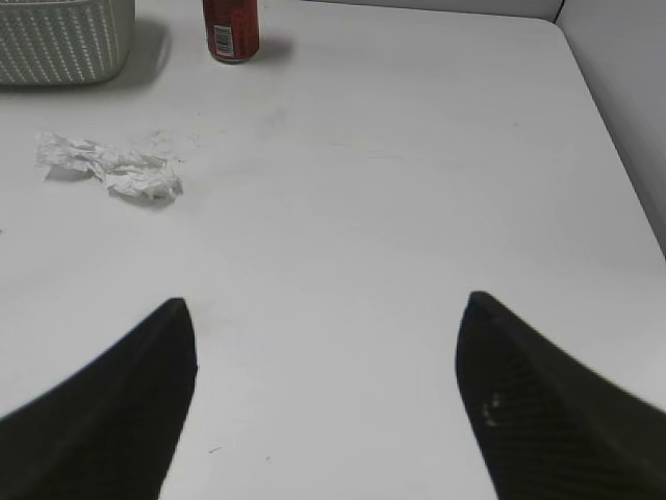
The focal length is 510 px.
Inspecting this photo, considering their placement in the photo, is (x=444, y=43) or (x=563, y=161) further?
(x=444, y=43)

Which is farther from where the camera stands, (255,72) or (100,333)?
(255,72)

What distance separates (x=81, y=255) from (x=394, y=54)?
38.2 cm

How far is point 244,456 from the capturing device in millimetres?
302

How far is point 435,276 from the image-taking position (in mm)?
390

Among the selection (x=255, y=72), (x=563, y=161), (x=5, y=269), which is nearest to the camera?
(x=5, y=269)

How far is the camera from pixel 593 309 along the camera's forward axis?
380 millimetres

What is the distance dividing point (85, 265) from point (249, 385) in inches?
6.13

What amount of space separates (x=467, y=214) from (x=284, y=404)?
218 millimetres

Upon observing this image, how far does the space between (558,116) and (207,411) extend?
0.431 metres

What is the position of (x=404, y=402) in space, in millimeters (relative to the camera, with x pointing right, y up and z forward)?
(44, -110, 328)

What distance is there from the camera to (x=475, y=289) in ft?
1.264

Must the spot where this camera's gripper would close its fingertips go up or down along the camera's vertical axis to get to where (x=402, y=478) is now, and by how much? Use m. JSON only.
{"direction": "down", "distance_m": 0.119}

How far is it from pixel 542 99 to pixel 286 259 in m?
0.332

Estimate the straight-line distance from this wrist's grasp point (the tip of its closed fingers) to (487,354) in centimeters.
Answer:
3.6

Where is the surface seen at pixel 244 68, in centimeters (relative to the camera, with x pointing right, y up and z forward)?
(-9.5, 17.0, 53.6)

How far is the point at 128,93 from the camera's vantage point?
0.500m

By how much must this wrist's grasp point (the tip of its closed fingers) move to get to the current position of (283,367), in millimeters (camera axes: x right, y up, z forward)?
(-33, -64, 216)

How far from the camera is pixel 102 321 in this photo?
350mm

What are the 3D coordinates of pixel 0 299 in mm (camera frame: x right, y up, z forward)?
(-231, -47, 356)

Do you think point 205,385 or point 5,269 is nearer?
point 205,385

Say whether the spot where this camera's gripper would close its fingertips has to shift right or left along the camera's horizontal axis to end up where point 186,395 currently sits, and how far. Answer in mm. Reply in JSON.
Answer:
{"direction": "left", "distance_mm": 31}

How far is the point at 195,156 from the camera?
45.3 cm

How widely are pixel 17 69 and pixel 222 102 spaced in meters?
0.183

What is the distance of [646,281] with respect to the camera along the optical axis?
0.399 meters

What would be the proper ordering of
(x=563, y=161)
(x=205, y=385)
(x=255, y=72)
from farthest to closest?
(x=255, y=72), (x=563, y=161), (x=205, y=385)

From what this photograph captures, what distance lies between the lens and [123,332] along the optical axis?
1.134 feet
